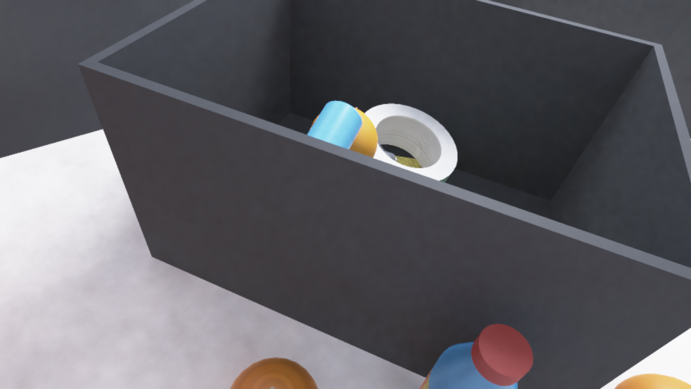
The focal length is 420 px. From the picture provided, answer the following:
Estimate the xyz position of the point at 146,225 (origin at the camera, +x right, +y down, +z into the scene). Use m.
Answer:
(-0.187, 0.029, 0.399)

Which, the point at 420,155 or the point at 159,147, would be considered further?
the point at 420,155

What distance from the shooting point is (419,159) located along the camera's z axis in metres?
0.51

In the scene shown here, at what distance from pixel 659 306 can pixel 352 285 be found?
193 millimetres

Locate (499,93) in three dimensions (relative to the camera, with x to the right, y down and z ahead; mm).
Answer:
(178, -116, 490)

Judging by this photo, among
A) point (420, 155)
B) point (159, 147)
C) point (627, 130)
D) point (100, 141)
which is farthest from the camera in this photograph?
point (100, 141)

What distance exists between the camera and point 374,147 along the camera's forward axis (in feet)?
1.28

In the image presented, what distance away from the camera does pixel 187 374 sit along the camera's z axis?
0.36 metres

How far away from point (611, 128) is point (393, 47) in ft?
0.82

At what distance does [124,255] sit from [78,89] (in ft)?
1.12

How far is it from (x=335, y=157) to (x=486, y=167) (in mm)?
370

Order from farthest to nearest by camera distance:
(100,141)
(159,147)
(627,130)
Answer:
(100,141)
(627,130)
(159,147)

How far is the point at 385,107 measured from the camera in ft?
1.57

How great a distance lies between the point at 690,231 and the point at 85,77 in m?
0.39

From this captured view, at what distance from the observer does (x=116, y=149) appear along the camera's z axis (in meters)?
0.33

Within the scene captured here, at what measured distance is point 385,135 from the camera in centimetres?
49.9

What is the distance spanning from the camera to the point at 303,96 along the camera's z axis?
1.975 feet

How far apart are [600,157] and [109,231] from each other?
52.1 cm

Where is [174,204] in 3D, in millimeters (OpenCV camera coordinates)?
(-142, 8, 353)

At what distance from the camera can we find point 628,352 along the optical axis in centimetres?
26.0

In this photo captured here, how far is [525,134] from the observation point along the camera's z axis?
0.51 meters
